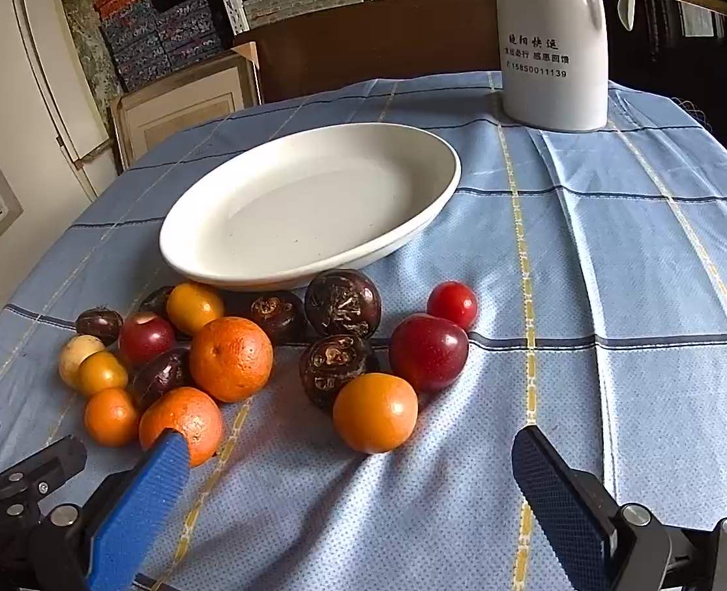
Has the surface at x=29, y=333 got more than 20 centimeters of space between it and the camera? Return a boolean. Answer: True
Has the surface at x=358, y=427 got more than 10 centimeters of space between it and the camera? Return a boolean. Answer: True
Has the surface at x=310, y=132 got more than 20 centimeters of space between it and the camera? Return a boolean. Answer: True
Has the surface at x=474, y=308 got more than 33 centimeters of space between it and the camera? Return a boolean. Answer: False
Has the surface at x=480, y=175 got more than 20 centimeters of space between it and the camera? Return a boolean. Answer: True
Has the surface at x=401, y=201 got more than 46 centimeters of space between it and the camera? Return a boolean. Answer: False
